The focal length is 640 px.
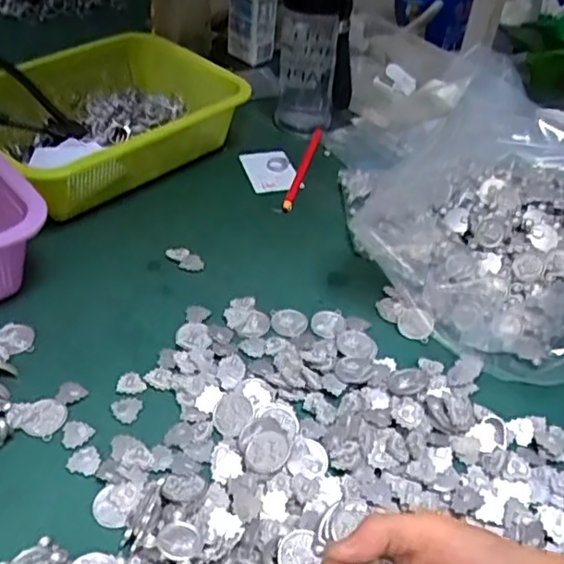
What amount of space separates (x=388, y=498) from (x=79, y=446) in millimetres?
204

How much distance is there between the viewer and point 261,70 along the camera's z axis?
35.11 inches

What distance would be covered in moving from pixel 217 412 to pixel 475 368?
198 mm

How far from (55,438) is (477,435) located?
0.929 ft

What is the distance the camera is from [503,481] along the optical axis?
0.409 m

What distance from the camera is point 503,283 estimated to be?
0.518m

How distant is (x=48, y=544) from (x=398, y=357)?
0.271 meters

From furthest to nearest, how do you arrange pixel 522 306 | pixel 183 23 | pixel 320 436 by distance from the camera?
pixel 183 23 > pixel 522 306 > pixel 320 436

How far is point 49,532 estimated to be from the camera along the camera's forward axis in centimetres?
38.4

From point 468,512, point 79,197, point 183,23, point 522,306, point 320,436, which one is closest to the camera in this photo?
point 468,512

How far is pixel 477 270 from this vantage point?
51.8cm

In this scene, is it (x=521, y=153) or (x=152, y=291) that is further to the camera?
(x=152, y=291)

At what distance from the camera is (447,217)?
21.94 inches

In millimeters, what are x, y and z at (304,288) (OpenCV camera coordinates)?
(20, 6, 562)

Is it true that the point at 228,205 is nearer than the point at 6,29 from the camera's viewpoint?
Yes

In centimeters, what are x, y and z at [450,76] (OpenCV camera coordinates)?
(24.3, -29.6, 90.9)

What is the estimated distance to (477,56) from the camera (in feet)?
2.692

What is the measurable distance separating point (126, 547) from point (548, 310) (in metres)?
0.368

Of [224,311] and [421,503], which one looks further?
[224,311]

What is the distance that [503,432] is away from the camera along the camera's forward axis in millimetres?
437

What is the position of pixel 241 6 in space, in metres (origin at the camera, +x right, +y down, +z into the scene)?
(-0.055, -0.377, 0.881)

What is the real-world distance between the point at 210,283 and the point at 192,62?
29.6cm

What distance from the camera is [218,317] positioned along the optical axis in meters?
0.525
